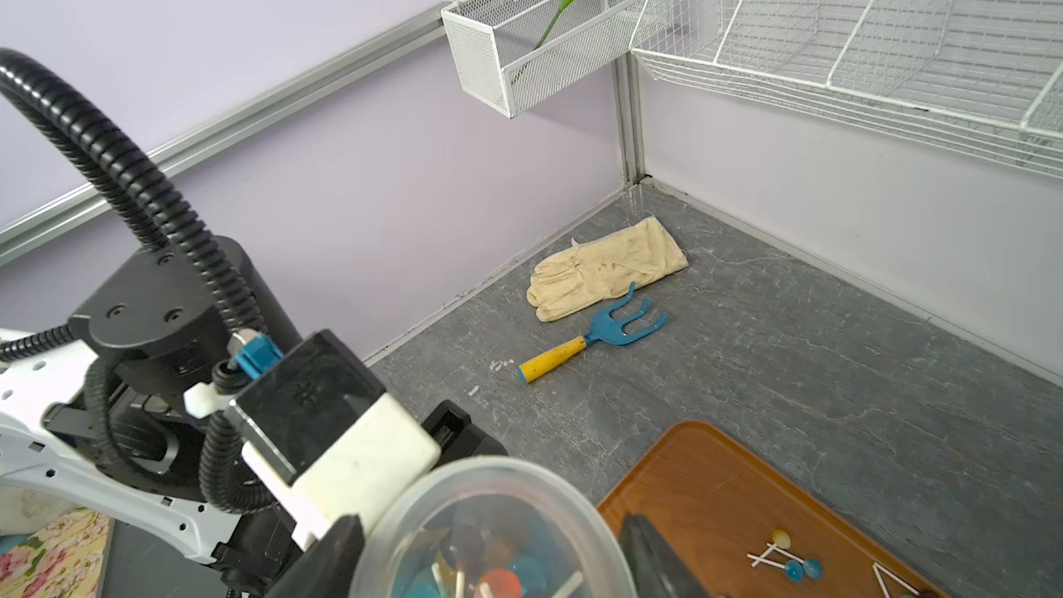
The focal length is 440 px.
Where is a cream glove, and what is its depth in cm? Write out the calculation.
Pixel: (591, 273)
Edges: (527, 293), (673, 240)
Apparent size = sqrt((673 - 527)^2 + (293 - 240)^2) = 155 px
True size: about 24.6 cm
Distance = focal length * true size / apparent size = 440 * 24.6 / 155 = 69.8 cm
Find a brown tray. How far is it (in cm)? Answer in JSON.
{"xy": [713, 496], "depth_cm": 45.6}
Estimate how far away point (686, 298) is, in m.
0.638
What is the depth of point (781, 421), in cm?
48.8
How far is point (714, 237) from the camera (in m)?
0.701
